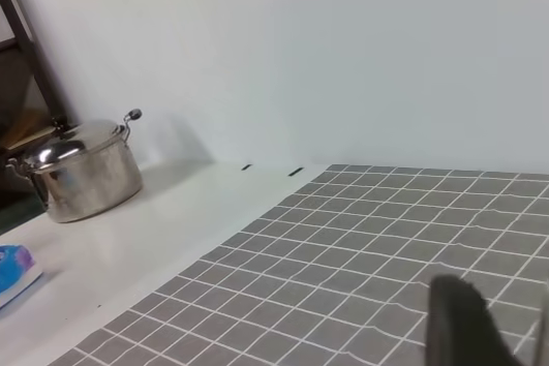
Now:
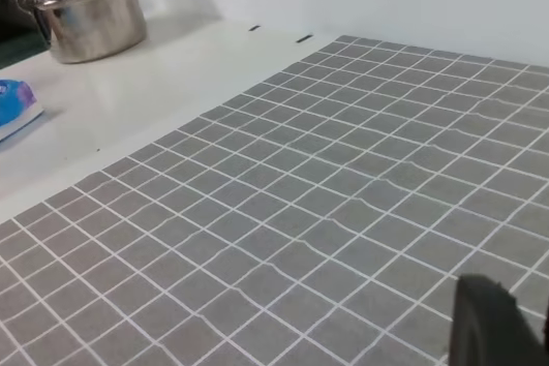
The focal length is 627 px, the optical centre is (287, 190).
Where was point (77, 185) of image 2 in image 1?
[78, 346]
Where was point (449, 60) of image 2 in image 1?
[439, 177]
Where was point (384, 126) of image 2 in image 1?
[386, 248]
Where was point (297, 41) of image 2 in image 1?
[289, 175]
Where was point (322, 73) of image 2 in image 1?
[317, 203]
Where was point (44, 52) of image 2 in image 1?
[42, 214]
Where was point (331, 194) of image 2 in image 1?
[342, 325]
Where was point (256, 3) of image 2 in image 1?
[246, 144]
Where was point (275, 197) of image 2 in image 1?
[285, 335]
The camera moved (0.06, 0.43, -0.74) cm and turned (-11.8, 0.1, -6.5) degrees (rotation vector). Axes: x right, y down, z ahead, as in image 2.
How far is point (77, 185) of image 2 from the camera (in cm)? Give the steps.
In image 1: (78, 346)
Lens distortion: small
Without the rotation = (78, 346) rotated by (11.8, -0.1, 6.5) degrees = (73, 190)
Parallax in y = 190 - 185 = 5 px, too small to triangulate
Depth ≈ 75.4 cm
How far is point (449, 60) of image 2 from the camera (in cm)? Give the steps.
In image 1: (439, 177)
Lens distortion: small
Without the rotation = (439, 177) rotated by (11.8, -0.1, 6.5) degrees = (449, 64)
Parallax in y = 64 - 60 = 4 px, too small to triangulate
Depth ≈ 85.0 cm
